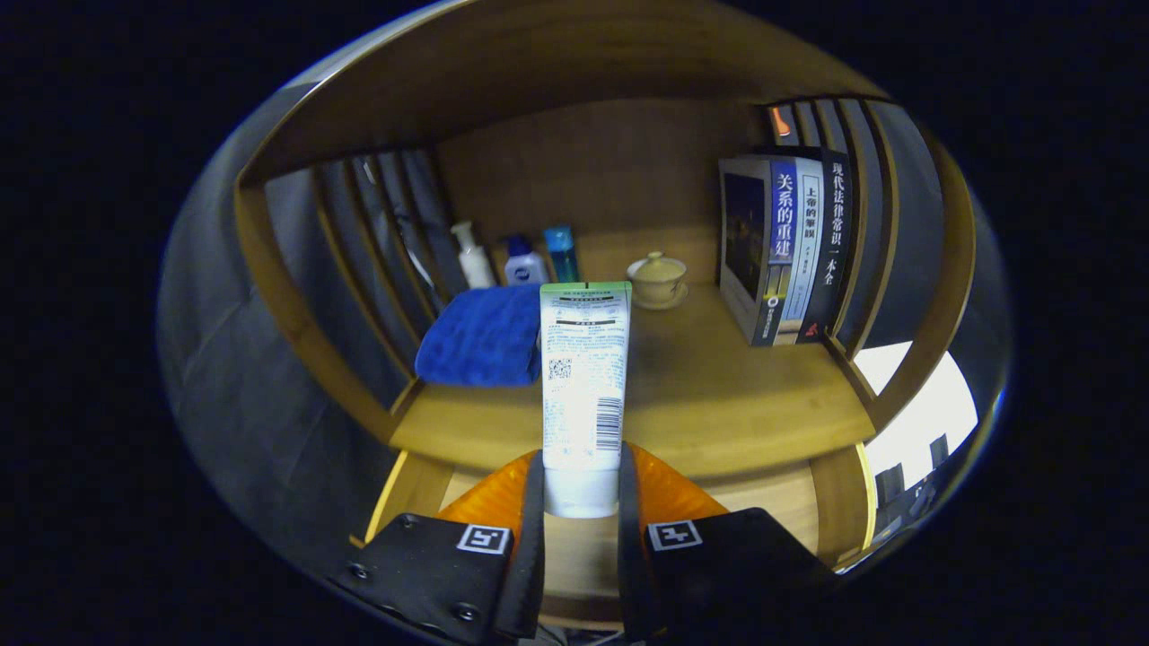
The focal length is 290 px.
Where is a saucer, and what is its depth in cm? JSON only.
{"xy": [661, 306], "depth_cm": 40.8}
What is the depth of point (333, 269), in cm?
21.3
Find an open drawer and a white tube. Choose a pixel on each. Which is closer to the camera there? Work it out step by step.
Open drawer: pixel (772, 502), depth ≈ 21.9 cm
White tube: pixel (583, 377), depth ≈ 11.9 cm
Comparison: 11.9 < 21.9
Closer to the camera: white tube
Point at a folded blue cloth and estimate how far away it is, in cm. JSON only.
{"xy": [480, 336], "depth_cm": 35.7}
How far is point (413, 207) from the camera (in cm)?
33.9
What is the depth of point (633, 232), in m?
0.432
